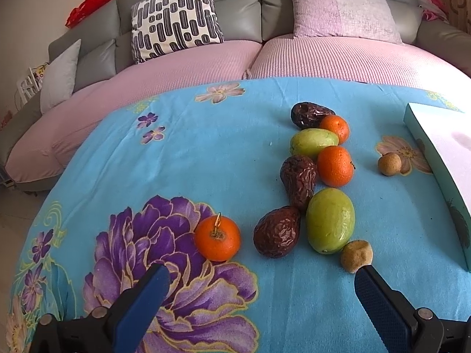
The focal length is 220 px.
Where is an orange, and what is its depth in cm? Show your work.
Pixel: (217, 234)
Edge pixels: (209, 217), (226, 260)
Size in pixels = √((226 − 209)² + (260 − 217)²) = 46 px
Real size ≈ 3.5 cm
Depth = focal length × real size / size in pixels = 220 × 3.5 / 46 = 16.7 cm
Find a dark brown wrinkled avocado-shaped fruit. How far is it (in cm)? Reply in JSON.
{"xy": [306, 115], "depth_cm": 24.7}
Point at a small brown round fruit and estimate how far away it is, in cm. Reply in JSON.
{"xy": [356, 254], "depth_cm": 14.5}
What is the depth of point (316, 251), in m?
0.168
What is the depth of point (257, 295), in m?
0.153
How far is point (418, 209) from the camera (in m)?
0.177
